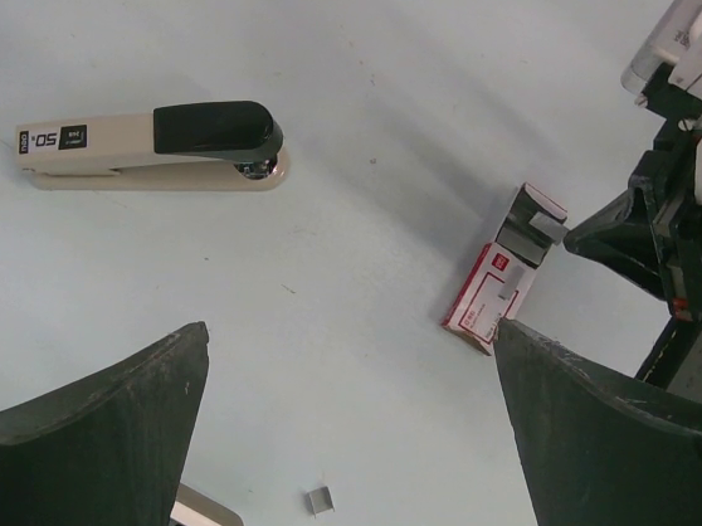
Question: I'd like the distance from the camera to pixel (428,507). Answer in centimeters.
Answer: Approximately 31.3cm.

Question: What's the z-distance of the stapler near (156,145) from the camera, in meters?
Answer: Roughly 0.263m.

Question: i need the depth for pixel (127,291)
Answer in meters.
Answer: Roughly 0.299m.

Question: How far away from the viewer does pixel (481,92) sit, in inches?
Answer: Its depth is about 14.3in.

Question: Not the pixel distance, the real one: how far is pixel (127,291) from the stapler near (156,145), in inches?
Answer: Around 3.7in, point to point.

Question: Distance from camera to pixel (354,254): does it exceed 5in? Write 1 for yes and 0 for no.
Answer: 1

